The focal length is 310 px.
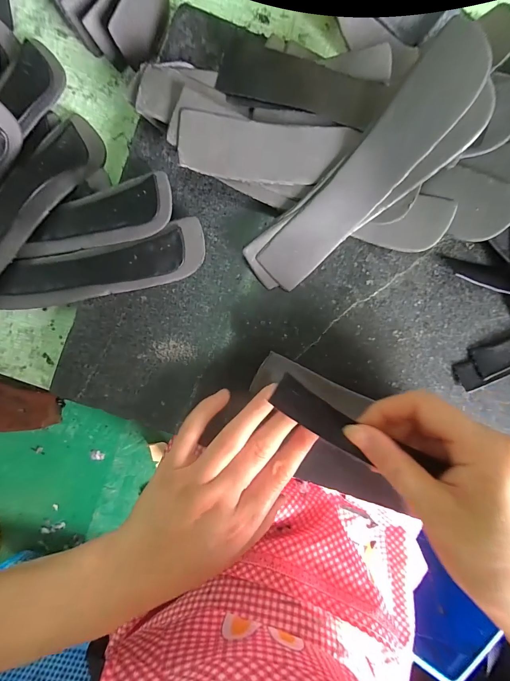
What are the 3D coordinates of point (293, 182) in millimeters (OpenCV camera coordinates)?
(27, -109, 215)

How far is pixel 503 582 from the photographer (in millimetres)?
148

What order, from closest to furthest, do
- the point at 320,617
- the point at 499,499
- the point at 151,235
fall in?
the point at 499,499 < the point at 151,235 < the point at 320,617

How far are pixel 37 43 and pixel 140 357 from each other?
24.6 cm

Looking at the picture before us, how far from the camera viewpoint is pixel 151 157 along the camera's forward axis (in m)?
0.229

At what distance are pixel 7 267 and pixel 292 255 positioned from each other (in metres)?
0.215

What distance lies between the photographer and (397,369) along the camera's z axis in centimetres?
24.4

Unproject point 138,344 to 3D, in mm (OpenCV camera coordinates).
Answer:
(-88, 3, 236)

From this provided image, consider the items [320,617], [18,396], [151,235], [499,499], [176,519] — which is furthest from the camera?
[320,617]

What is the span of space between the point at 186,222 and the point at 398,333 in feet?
0.586

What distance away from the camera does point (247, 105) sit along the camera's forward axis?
216mm

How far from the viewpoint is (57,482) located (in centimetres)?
100.8

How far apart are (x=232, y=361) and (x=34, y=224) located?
17.9cm

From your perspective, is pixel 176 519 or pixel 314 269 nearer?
pixel 176 519

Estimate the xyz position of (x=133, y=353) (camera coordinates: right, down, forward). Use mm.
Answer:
(-92, 10, 236)

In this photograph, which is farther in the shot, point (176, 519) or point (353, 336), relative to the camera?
point (353, 336)

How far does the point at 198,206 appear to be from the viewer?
0.758 feet

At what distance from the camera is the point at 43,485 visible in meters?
1.007

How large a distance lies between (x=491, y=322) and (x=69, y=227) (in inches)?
12.97

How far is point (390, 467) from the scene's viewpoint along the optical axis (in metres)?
0.177

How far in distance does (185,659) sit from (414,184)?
0.349 meters

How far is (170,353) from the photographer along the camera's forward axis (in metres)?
0.237

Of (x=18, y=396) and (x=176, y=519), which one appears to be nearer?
(x=176, y=519)
